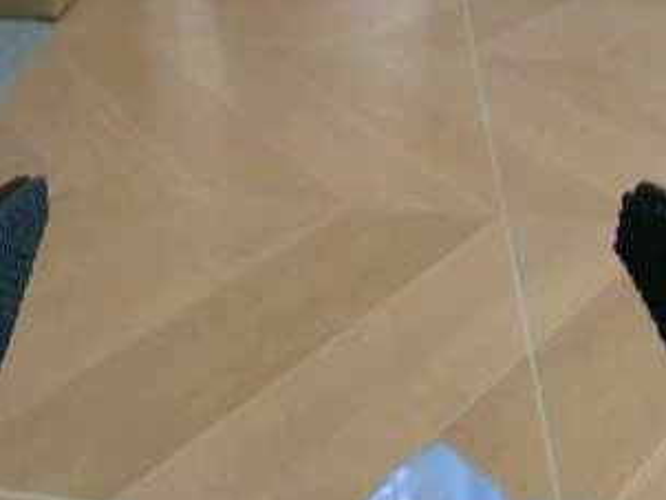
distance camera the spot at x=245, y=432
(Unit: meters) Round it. 0.71 meters from the camera.
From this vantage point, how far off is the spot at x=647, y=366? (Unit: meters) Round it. 0.78 meters or so.
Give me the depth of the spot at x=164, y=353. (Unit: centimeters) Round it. Around 78 centimeters.
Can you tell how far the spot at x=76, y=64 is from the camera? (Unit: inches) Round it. 48 inches, roughly.
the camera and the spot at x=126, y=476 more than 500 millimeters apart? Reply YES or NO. YES
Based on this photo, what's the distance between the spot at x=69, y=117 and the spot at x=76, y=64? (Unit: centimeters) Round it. Roughly 15 centimeters.
